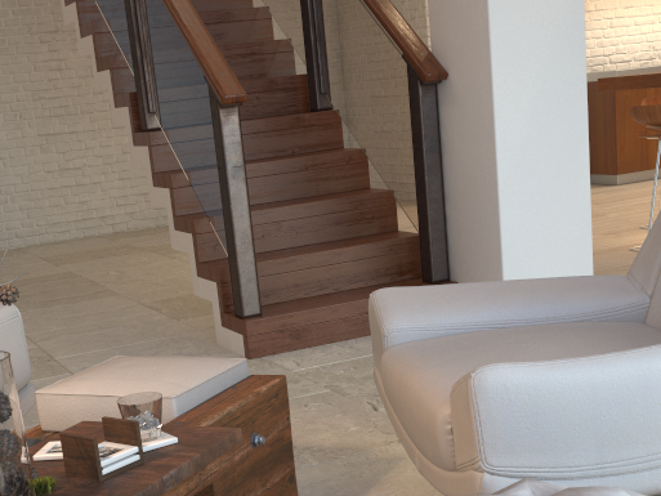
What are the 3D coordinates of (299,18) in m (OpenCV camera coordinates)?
(-0.16, -1.14, 5.88)

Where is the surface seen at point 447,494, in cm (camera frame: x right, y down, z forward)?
(23, 49, 220)

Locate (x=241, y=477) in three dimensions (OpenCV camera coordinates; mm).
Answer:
(-204, 528, 2543)

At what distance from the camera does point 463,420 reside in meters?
2.03

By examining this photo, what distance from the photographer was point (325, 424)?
354 centimetres

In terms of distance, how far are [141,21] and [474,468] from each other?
12.4ft

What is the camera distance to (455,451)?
2.12m

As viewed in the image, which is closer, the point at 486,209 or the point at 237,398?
the point at 237,398

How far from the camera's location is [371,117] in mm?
5327

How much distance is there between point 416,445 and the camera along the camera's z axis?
2422mm

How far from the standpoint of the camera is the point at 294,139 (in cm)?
564

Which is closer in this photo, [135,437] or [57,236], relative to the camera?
[135,437]

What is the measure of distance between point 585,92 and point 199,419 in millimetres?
2796

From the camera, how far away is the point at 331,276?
495 cm

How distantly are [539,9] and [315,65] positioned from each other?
4.77ft

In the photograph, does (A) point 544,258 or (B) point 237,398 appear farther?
(A) point 544,258

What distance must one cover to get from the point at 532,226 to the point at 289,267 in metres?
1.03

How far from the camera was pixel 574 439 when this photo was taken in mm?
1971

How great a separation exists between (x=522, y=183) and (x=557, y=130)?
10.2 inches

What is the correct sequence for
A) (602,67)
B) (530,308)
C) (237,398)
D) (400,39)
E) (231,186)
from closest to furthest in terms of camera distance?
(237,398) < (530,308) < (231,186) < (400,39) < (602,67)

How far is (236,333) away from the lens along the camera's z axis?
4.63m

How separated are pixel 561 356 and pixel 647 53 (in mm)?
8375

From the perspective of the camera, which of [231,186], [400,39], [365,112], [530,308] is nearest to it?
[530,308]
